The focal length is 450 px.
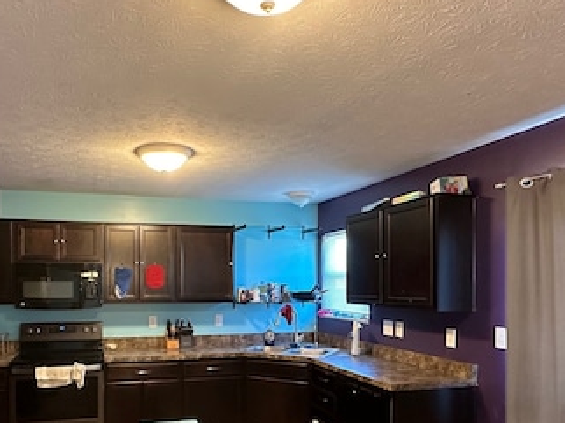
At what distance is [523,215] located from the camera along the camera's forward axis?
2930mm

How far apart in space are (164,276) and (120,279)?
44cm

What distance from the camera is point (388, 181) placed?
4302 millimetres

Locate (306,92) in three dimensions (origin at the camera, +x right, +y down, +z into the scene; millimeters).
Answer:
(80, -526, 2299)

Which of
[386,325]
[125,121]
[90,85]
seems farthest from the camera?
[386,325]

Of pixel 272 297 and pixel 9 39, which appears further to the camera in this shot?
pixel 272 297

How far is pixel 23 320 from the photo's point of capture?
3945mm

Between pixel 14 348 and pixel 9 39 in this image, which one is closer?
pixel 9 39

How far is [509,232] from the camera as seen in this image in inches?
118

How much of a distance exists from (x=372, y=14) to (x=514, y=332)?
2.07 meters

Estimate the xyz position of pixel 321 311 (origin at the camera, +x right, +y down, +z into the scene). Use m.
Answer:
(0.41, 1.16, 5.12)

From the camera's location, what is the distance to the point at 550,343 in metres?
2.68

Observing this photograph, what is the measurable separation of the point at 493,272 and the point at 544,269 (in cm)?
42

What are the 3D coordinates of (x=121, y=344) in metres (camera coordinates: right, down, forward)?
(-1.64, 1.37, 4.27)

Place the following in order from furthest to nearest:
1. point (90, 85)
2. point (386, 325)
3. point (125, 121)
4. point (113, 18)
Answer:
point (386, 325), point (125, 121), point (90, 85), point (113, 18)

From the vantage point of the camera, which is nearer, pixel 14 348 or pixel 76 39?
pixel 76 39

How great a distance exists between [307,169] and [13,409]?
3.14 m

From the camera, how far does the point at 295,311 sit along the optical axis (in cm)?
512

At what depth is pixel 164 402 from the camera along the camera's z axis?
386 cm

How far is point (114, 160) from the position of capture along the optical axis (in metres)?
3.26

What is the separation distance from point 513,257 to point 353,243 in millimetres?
1369

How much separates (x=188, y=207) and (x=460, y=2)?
11.5 ft

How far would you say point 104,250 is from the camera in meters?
4.19
